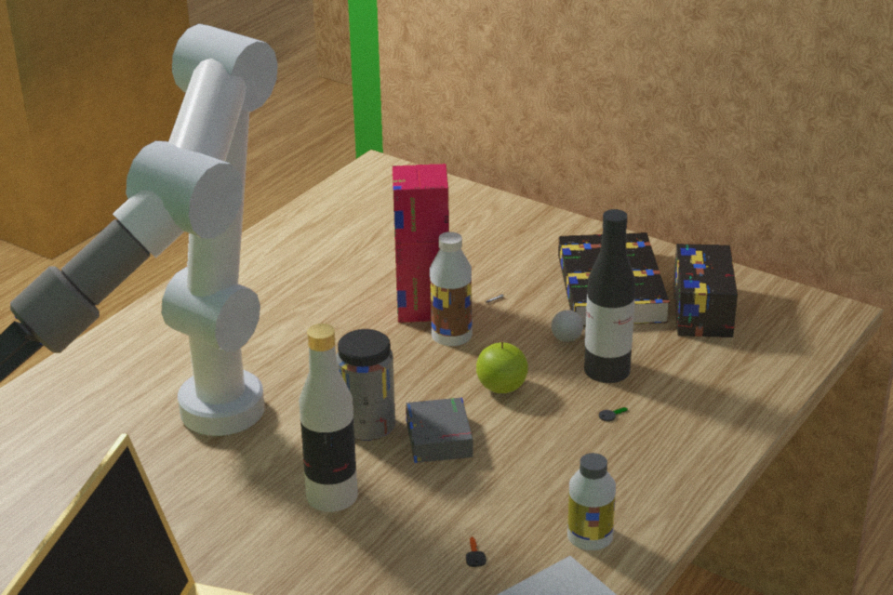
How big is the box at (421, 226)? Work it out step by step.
Actual size: about 21.8 cm
Endpoints: (419, 164), (425, 321)
Size in pixels = sqrt((425 - 419)^2 + (321 - 164)^2) = 157 px
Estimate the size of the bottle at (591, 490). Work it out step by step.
Actual size: about 11.3 cm
Endpoints: (590, 550), (593, 453)
Size in pixels = sqrt((593 - 590)^2 + (550 - 453)^2) = 97 px
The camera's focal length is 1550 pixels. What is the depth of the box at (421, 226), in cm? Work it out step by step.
Depth = focal length * actual size / size in pixels = 1550 * 21.8 / 157 = 215.2 cm
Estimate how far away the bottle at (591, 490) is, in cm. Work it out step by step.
Depth = focal length * actual size / size in pixels = 1550 * 11.3 / 97 = 180.6 cm
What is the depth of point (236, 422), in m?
1.90
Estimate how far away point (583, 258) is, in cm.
218.7
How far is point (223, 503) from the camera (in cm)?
180.0
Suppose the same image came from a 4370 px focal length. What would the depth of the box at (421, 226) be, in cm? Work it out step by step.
Depth = focal length * actual size / size in pixels = 4370 * 21.8 / 157 = 606.8 cm
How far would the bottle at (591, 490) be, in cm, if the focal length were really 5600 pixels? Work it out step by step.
Depth = focal length * actual size / size in pixels = 5600 * 11.3 / 97 = 652.4 cm
